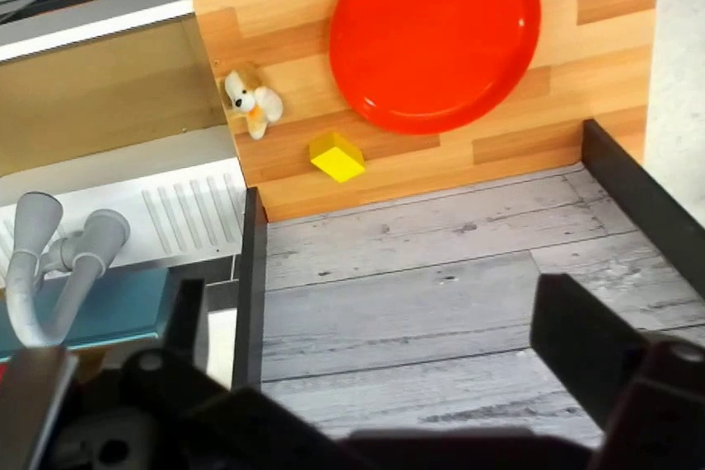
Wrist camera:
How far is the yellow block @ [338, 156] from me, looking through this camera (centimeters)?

56.8 cm

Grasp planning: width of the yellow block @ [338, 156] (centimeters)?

3.8 cm

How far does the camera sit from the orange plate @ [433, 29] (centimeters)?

53.1 cm

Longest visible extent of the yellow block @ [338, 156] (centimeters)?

5.6 cm

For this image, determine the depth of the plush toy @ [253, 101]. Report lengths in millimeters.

539 mm

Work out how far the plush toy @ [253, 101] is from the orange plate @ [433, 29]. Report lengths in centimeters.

17.1 cm

